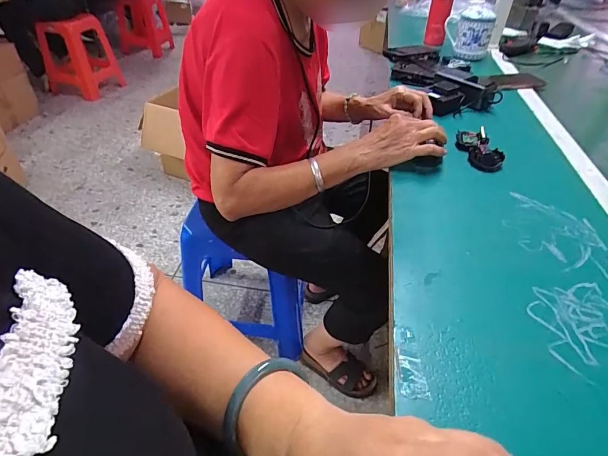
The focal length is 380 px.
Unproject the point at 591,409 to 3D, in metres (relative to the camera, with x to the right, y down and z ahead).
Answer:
(0.242, 0.152, 0.317)

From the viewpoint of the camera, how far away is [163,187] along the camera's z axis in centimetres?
185.8

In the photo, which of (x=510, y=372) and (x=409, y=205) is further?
(x=409, y=205)

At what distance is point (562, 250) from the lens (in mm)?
460

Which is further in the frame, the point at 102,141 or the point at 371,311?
the point at 102,141

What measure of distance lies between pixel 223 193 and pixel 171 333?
339mm

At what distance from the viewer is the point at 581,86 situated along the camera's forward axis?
3.178 feet

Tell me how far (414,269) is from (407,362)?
0.122m

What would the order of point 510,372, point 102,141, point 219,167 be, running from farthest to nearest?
1. point 102,141
2. point 219,167
3. point 510,372

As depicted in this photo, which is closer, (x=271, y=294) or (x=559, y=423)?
(x=559, y=423)

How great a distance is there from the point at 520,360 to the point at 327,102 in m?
0.670

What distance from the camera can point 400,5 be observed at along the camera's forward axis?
135.1cm

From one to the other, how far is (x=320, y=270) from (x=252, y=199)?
0.964 feet

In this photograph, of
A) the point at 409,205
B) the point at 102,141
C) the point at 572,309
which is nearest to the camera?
the point at 572,309

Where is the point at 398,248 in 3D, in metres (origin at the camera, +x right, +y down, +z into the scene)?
(0.118, 0.025, 0.470)

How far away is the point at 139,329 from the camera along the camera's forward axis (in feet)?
0.938

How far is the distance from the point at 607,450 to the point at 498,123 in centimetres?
58.1

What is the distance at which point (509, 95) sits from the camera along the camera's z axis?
2.428 ft

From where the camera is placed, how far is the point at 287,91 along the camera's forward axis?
65.2cm

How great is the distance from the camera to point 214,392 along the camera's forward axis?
0.892ft

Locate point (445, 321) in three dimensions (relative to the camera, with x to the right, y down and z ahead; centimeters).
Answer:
(14.3, 9.4, 38.1)

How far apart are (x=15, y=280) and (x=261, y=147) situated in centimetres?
46.5

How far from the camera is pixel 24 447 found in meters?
0.129
